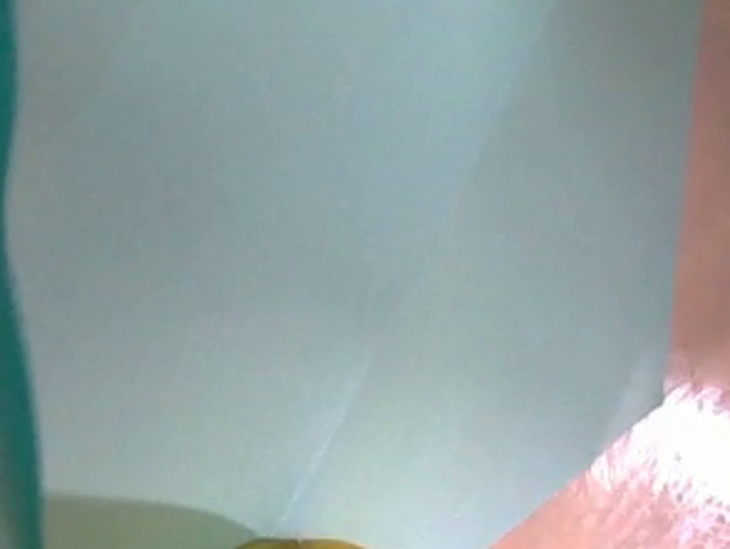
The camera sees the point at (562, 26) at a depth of 10.0 centimetres.
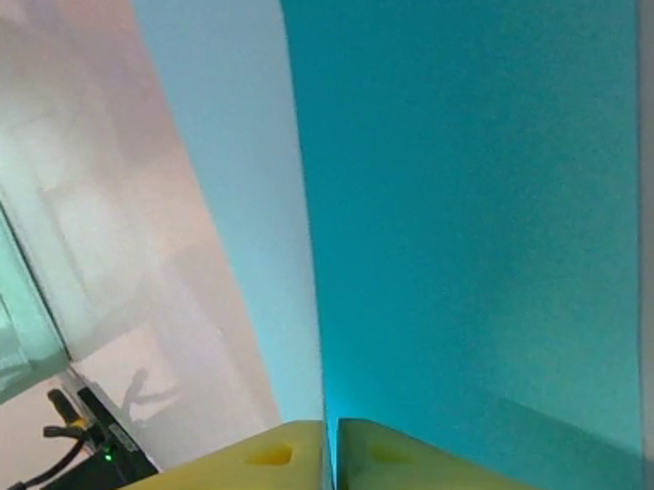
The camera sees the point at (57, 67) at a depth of 21.2 centimetres.
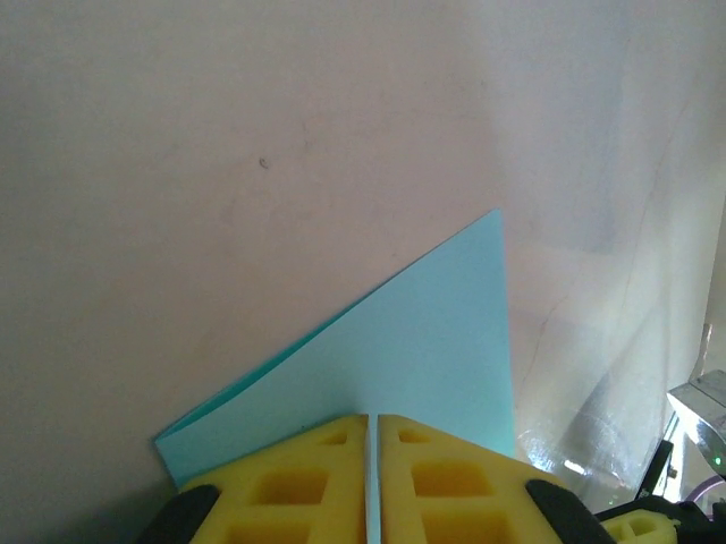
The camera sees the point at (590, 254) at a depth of 18.1 centimetres.
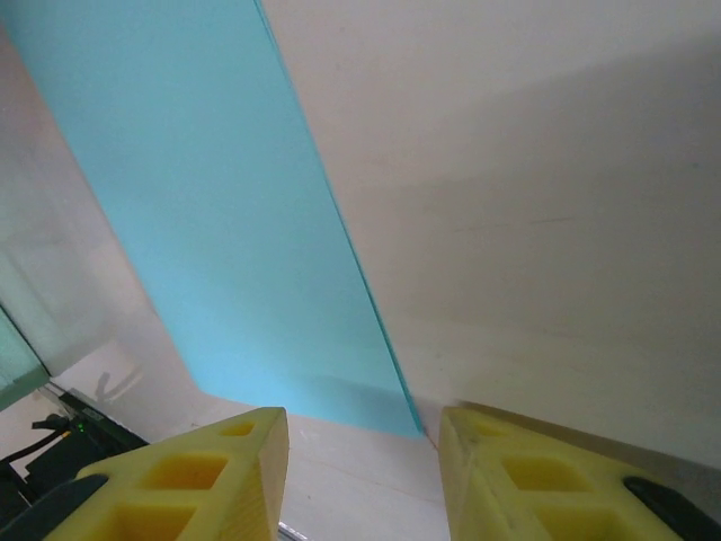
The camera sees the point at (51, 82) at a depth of 12.8 centimetres.
